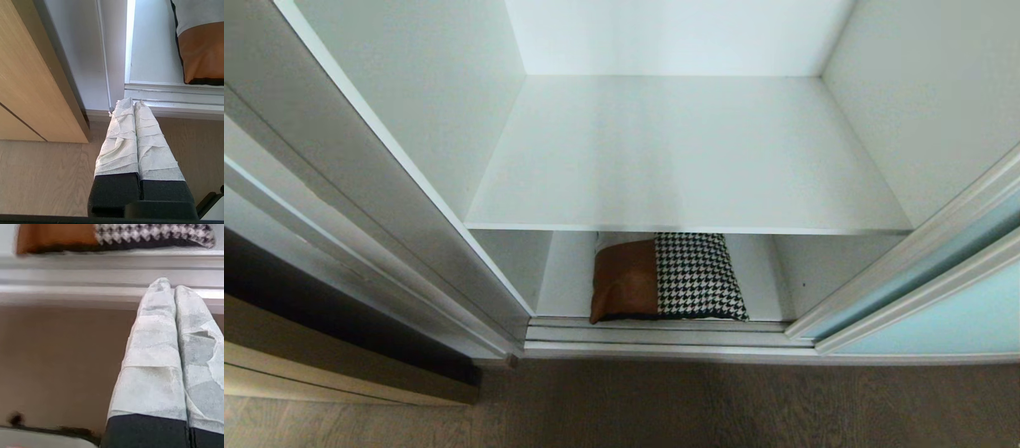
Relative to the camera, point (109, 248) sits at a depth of 29.0 in.
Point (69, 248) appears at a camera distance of 30.4 in.
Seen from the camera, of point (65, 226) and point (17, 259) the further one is point (17, 259).
